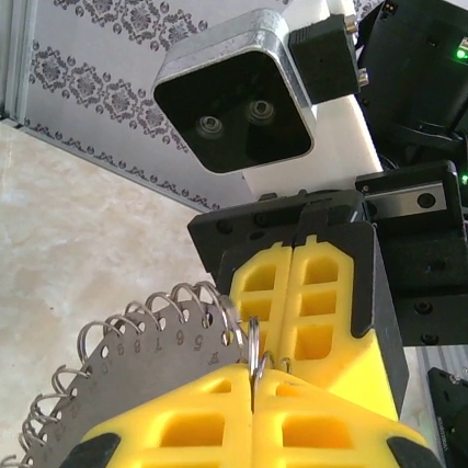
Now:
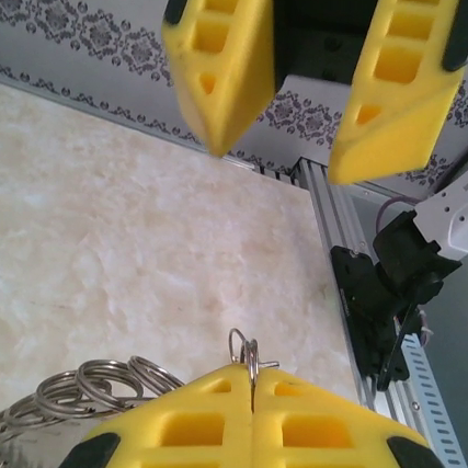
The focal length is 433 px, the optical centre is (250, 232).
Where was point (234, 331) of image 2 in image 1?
hidden
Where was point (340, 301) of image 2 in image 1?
[437, 431]
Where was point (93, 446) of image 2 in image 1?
on the gripper
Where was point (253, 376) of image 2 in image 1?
on the gripper
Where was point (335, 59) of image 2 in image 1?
moved
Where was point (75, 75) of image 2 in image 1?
[195, 179]
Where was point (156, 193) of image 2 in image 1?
hidden
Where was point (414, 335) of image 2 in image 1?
out of view
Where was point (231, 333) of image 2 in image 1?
hidden
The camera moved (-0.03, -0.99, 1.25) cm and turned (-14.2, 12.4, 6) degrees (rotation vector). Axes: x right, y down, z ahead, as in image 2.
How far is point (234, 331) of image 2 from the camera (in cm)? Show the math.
Match in image 1: hidden, so can't triangulate
Estimated depth ≈ 45.3 cm
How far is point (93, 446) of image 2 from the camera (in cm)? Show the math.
Match in image 1: it moves with the camera, so can't triangulate
Estimated depth ≈ 6.1 cm
